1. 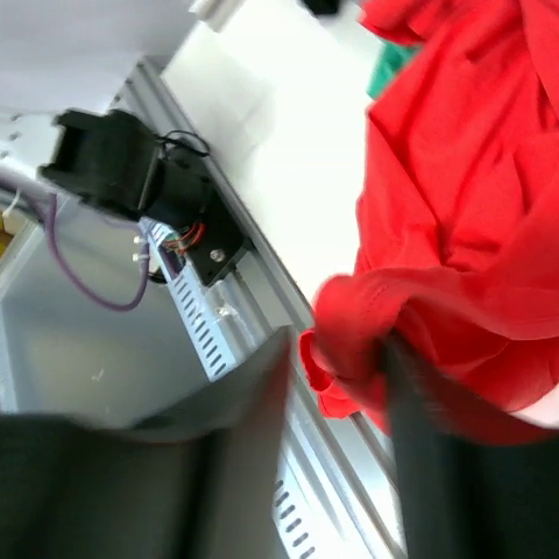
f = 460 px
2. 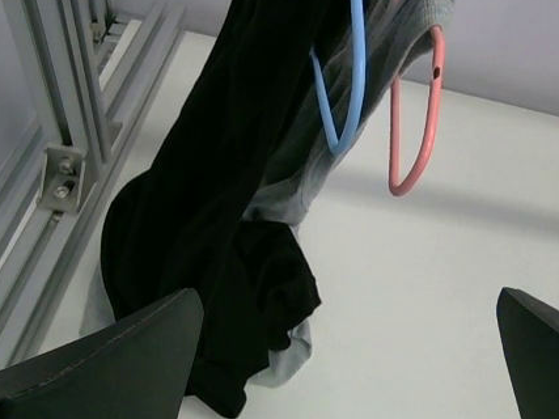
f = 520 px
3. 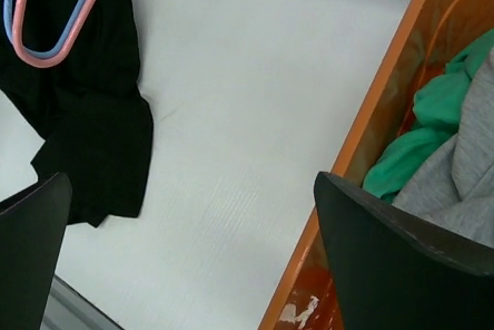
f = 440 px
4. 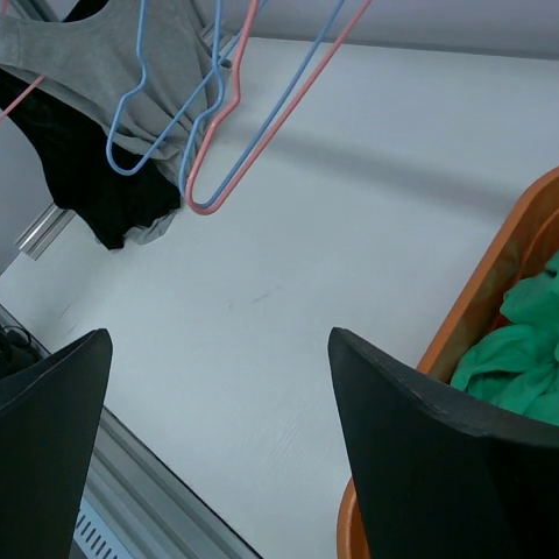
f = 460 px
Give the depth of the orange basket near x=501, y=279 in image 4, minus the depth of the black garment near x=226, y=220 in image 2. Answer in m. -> 0.077m
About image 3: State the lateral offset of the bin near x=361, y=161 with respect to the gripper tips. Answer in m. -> 0.110m right
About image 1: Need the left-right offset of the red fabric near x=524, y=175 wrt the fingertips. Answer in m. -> 0.116m right
